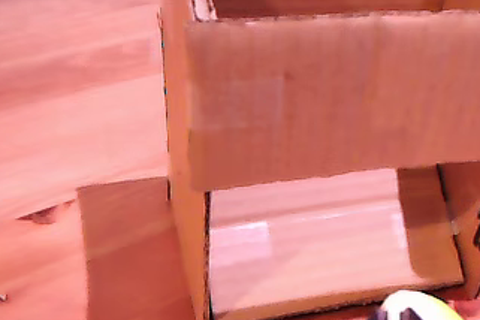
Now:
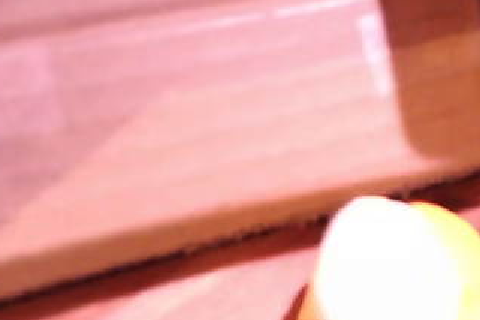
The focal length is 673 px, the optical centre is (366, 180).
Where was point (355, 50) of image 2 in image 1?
[389, 227]
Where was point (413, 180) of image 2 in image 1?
[415, 287]
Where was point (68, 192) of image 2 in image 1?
[272, 281]
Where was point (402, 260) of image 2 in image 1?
[409, 304]
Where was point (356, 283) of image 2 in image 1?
[392, 310]
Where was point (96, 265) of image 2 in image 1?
[280, 313]
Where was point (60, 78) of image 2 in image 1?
[271, 235]
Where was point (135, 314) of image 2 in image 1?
out of view
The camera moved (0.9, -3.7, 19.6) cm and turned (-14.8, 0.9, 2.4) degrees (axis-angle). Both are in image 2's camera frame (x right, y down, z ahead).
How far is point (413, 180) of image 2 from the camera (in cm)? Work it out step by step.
Same point in image 1: (415, 287)
Lens distortion: small
With the camera's turn undone = (415, 287) rotated by (14.8, -0.9, -2.4) degrees = (405, 110)
Parallax in y = 110 - 180 = -70 px
Pixels from centre = 110 - 180 = -70 px
Depth = (focal length · move down - pixels from centre · move ahead) / parallax = (673 · (-3.7) - (-70) · 19.6) / (-70) = (-2490.1 - (-1372)) / (-70) = -1118.1 / (-70) = 16.0 cm
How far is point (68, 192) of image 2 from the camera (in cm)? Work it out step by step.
Same point in image 1: (272, 281)
Lens distortion: small
With the camera's turn undone = (272, 281) rotated by (14.8, -0.9, -2.4) degrees = (262, 110)
Parallax in x = 262 - 68 = 194 px
Pixels from centre = 262 - 366 = -104 px
Depth = (focal length · move right - pixels from centre · move ahead) / parallax = (673 · 0.9 - (-104) · 19.6) / 194 = (605.7 - (-2038.4)) / 194 = 2644.1 / 194 = 13.6 cm
